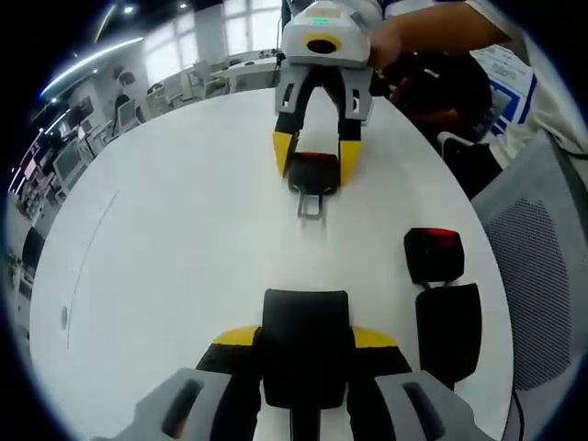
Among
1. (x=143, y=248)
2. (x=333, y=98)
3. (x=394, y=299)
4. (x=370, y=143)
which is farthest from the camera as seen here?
(x=370, y=143)

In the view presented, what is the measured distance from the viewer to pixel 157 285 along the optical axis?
141 millimetres

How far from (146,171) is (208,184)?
0.568ft

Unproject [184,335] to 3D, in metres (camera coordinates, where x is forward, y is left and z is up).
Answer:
(0.118, 0.094, -0.080)

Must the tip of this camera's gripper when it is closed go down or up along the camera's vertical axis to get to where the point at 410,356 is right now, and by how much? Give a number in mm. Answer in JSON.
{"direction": "down", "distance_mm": 32}

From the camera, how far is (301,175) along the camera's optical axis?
186mm

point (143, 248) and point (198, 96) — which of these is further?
point (198, 96)

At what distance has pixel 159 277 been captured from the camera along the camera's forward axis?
0.476 feet

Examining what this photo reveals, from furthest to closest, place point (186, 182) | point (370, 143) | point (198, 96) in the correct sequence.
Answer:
point (198, 96) > point (370, 143) > point (186, 182)

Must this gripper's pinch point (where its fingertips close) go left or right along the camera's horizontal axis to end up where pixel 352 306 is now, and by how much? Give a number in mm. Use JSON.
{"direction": "right", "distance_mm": 33}

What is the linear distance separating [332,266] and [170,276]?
0.146 m

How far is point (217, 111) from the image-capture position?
1.238ft

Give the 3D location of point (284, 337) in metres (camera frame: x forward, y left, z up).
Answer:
(0.090, 0.009, -0.053)

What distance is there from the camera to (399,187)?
0.666ft

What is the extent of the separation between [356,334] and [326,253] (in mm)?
78

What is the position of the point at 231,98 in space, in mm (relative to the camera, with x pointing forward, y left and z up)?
(445, 212, 405)

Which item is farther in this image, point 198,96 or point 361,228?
point 198,96

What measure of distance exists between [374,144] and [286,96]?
0.154 m

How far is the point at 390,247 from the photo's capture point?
16.0 centimetres

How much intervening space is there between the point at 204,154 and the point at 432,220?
12.58 inches

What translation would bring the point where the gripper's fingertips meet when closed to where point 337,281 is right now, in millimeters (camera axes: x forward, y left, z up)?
(29, -23, 23)

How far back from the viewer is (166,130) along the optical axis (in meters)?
0.352

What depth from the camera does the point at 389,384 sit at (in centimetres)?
4.9

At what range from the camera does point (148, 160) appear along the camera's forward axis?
272 millimetres

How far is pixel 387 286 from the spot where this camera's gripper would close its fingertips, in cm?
7.1

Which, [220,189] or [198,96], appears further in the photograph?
[198,96]

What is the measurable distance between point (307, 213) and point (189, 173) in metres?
0.181
